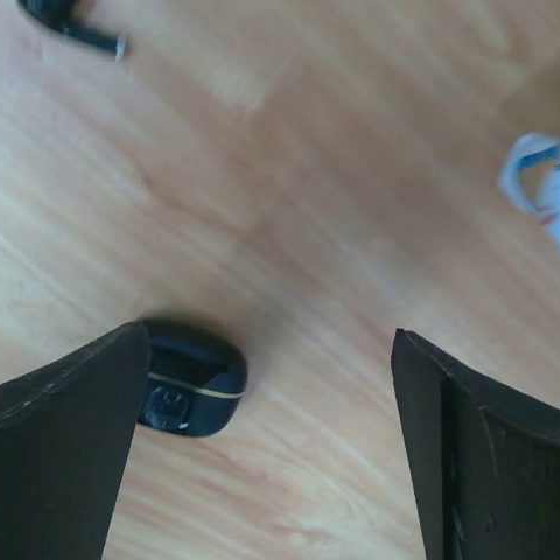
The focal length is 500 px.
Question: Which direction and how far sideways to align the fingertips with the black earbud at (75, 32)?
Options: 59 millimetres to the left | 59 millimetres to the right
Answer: 59 millimetres to the left

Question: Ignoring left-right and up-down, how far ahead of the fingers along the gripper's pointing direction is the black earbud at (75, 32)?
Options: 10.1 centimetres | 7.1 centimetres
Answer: 7.1 centimetres

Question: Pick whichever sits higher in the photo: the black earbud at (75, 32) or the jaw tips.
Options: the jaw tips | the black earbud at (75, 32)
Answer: the black earbud at (75, 32)

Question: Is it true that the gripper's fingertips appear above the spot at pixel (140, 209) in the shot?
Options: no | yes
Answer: no

